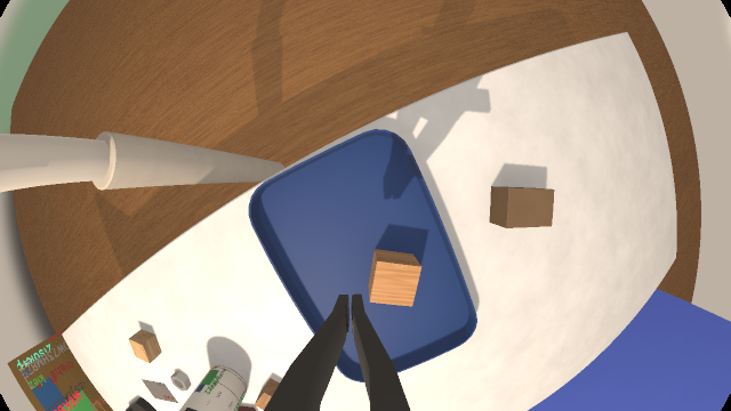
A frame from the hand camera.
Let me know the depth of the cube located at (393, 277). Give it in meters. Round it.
0.23 meters
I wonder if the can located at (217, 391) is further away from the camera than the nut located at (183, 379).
no
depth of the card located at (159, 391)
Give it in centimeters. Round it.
30 centimeters
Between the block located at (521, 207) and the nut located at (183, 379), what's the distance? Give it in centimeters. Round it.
55 centimeters
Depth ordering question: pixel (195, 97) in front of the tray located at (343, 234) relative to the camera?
no
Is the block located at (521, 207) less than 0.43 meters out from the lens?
yes
